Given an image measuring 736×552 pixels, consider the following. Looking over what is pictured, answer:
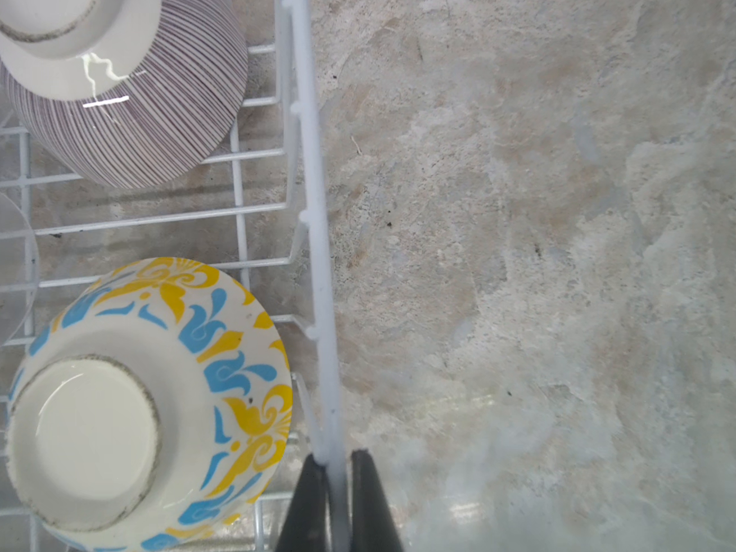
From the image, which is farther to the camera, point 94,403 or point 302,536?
point 94,403

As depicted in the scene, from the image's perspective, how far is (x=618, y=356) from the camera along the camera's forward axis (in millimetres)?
205

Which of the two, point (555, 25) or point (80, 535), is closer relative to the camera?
point (80, 535)

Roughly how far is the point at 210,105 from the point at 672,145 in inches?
9.07

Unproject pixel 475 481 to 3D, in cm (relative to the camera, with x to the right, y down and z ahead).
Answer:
(5.3, 9.7, 20.1)

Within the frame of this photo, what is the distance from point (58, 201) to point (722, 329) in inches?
14.01

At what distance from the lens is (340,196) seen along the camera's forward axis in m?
0.20

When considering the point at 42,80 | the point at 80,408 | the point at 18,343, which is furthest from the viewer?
the point at 18,343

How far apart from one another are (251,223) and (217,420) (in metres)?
0.11

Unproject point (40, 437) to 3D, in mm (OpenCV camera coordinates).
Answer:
(-89, 41, 97)

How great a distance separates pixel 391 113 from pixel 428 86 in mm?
25

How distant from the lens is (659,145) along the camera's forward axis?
0.685ft

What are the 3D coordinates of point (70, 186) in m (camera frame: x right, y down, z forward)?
(-0.168, -0.048, 0.198)

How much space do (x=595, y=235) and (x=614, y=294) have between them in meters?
0.03

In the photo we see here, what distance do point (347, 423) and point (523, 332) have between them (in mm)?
101

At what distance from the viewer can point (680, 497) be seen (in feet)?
0.67

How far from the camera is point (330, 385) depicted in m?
0.09

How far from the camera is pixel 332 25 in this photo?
0.21 metres

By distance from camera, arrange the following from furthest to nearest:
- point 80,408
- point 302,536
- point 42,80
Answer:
point 42,80 > point 80,408 > point 302,536

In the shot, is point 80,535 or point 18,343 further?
point 18,343

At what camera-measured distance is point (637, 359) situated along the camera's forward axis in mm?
205

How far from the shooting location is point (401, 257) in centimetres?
20.3

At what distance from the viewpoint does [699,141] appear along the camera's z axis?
0.21 m
